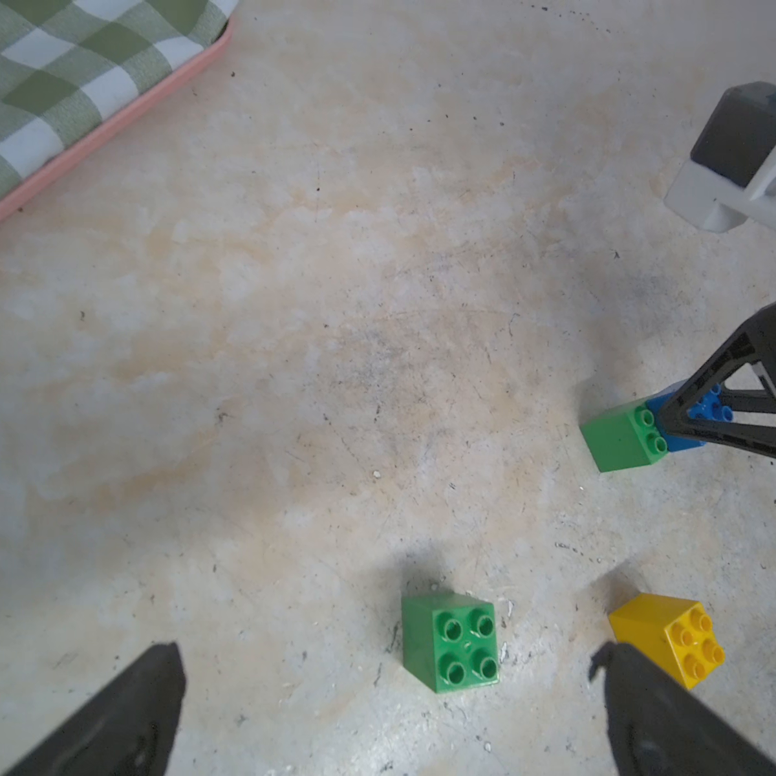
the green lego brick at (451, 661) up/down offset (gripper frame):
84 millimeters down
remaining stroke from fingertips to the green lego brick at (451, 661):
57 millimeters
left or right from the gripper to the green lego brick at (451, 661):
Right
